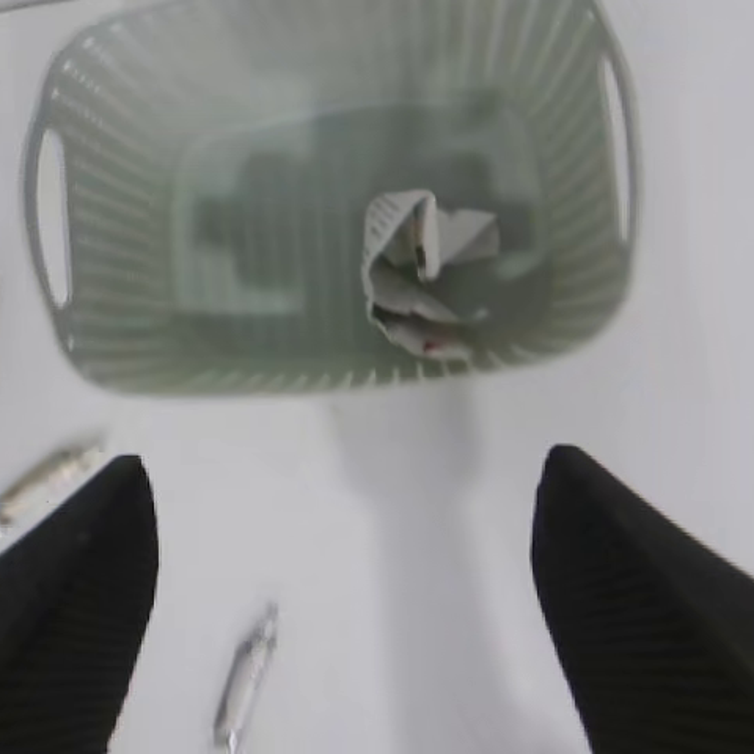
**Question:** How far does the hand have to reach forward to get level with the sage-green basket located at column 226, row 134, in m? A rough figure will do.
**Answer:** 0.27 metres

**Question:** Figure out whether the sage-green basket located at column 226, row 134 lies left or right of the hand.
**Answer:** left

